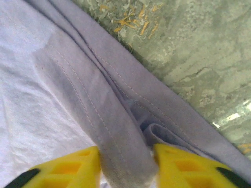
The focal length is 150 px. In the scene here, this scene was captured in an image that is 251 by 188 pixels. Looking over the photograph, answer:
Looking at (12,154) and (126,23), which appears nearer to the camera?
(126,23)

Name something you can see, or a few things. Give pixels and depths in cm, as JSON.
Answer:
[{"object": "shirt", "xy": [118, 129], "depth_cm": 8.5}]

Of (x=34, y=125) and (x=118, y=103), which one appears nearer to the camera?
(x=118, y=103)

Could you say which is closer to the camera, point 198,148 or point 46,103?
point 198,148

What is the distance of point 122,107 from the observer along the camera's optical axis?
9.0cm

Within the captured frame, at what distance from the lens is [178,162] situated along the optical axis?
0.231ft

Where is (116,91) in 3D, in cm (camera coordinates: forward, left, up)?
(9.5, 0.6, 0.2)

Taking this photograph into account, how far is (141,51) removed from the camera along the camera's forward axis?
0.089 m

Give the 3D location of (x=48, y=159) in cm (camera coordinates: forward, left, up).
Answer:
(15.1, 7.7, -6.5)

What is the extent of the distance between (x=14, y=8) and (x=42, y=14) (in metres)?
0.022

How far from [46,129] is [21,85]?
44 mm

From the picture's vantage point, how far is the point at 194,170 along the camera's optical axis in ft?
0.231

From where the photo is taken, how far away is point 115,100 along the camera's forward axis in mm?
91

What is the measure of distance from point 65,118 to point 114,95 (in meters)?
0.055

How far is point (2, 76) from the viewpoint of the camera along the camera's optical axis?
0.131 metres

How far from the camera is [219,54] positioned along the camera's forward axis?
0.249ft

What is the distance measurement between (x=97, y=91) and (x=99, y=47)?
0.026 metres

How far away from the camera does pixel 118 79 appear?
0.303ft
